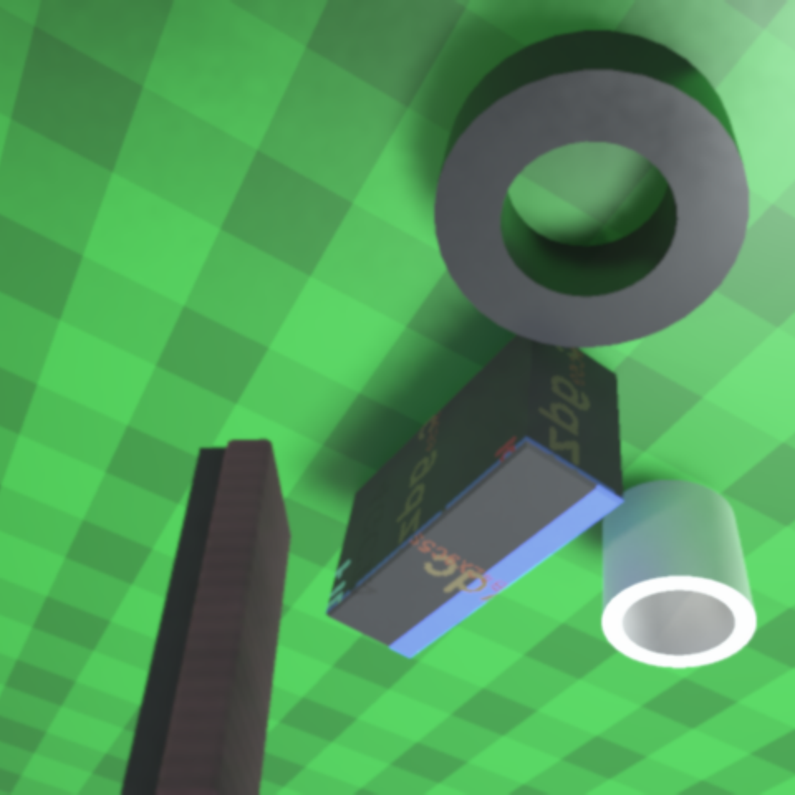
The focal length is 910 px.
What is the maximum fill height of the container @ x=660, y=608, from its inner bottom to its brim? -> 27 millimeters
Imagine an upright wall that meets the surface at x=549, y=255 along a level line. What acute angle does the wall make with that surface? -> 0°
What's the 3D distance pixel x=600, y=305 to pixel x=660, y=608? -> 99 millimeters
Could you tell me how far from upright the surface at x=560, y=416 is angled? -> 0°
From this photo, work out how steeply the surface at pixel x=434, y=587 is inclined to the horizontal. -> 0°
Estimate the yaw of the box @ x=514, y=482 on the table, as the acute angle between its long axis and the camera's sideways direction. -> 56°
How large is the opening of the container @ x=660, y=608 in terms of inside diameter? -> 27 millimeters
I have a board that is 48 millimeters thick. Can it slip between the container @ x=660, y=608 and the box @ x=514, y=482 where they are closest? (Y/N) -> N
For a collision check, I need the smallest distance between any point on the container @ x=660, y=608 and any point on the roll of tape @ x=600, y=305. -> 59 millimeters
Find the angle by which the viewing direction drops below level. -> 48°
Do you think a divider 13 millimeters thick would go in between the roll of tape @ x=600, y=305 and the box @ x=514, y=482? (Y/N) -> N
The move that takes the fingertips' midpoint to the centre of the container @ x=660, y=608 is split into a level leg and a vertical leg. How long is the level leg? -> 106 millimeters
